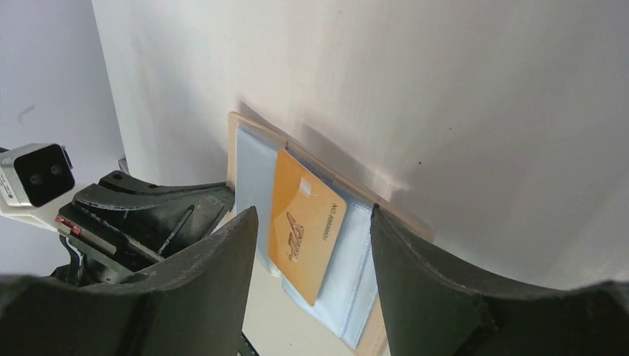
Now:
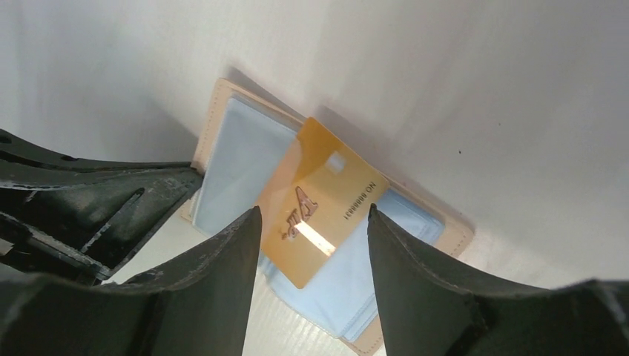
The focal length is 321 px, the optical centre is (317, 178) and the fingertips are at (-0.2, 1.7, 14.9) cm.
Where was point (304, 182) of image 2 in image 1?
[290, 208]
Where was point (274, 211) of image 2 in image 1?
[278, 234]
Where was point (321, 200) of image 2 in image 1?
[305, 224]
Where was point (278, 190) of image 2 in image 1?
[277, 216]
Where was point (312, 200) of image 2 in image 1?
[299, 224]
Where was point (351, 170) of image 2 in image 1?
[317, 193]
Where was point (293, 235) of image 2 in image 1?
[295, 256]
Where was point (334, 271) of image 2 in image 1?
[328, 286]
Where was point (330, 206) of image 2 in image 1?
[312, 229]
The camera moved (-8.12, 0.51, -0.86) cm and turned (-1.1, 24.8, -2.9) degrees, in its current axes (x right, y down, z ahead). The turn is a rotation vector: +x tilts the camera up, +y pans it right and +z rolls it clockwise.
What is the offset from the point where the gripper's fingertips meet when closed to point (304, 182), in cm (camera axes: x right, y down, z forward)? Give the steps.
Match in image 1: (290, 208)
Lens distortion: small
With the camera's turn undone = (290, 208) rotated by (1.1, -24.8, 2.9) degrees = (133, 200)
Disparity in x = 133 − 304 = -171 px
Pixels from centre = 133 − 317 = -184 px
Depth = (focal length × move right − pixels from centre × move ahead) / disparity = (321 × (-8.12) − (-184) × (-0.86)) / (-171) = (-2606.52 − 158.24) / (-171) = -2764.76 / (-171) = 16.2 cm
Right of the camera = (x − centre x) × depth / focal length = (304 − 317) × 16.2 / 321 = -0.7 cm
Down from the camera = (y − centre y) × depth / focal length = (182 − 178) × 16.2 / 321 = 0.2 cm
From the fingertips = (right, down, depth) − fingertips = (-0.7, 0.2, 16.2) − (-0.2, 1.7, 14.9) = (-0.5, -1.5, 1.3) cm
Is that point where the fingertips would close? no
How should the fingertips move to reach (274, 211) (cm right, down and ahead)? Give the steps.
Match in image 1: (278, 234)
Lens distortion: small
With the camera's turn undone = (278, 234) rotated by (1.1, -24.8, 2.9) degrees = (116, 230)
Disparity in x = 116 − 274 = -158 px
Pixels from centre = 116 − 317 = -201 px
Depth = (focal length × move right − pixels from centre × move ahead) / disparity = (321 × (-8.12) − (-201) × (-0.86)) / (-158) = (-2606.52 − 172.86) / (-158) = -2779.38 / (-158) = 17.6 cm
Right of the camera = (x − centre x) × depth / focal length = (274 − 317) × 17.6 / 321 = -2.4 cm
Down from the camera = (y − centre y) × depth / focal length = (211 − 178) × 17.6 / 321 = 1.8 cm
From the fingertips = (right, down, depth) − fingertips = (-2.4, 1.8, 17.6) − (-0.2, 1.7, 14.9) = (-2.2, 0.1, 2.7) cm
Is that point where the fingertips would close? no
